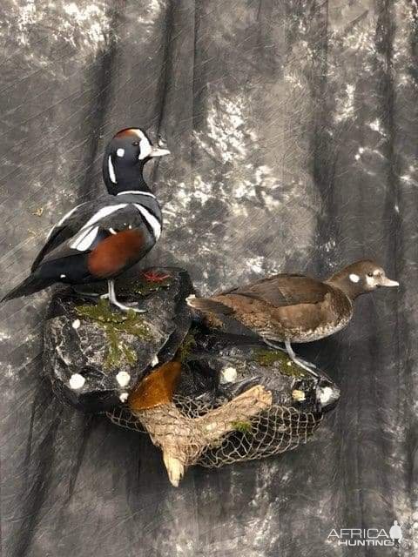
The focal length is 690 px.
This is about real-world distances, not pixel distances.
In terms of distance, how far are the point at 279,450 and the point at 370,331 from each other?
40 centimetres

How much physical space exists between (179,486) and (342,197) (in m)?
0.84

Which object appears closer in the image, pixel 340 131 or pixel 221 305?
pixel 221 305

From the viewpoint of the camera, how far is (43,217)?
163 cm

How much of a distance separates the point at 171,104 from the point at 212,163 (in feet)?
0.59

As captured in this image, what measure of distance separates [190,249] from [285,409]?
497 mm

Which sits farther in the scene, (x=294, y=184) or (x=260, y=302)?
(x=294, y=184)

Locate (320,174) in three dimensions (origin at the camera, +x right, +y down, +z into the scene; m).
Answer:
(0.29, -0.27, 1.80)

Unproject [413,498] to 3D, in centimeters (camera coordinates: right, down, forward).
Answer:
(50, 53, 167)

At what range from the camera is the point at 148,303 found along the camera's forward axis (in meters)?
1.45

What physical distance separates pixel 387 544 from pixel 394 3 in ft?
4.56

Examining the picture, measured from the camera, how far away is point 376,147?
71.7 inches

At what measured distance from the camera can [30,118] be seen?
1.66 meters

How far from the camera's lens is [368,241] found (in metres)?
1.79

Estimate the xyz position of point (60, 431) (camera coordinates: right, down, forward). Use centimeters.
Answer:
(-34, 35, 158)

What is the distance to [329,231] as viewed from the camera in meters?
1.79

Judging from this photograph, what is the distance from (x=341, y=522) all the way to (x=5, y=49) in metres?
1.40

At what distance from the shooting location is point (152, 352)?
1367 mm

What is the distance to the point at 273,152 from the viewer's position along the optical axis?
181 cm

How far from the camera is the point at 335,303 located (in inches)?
60.0
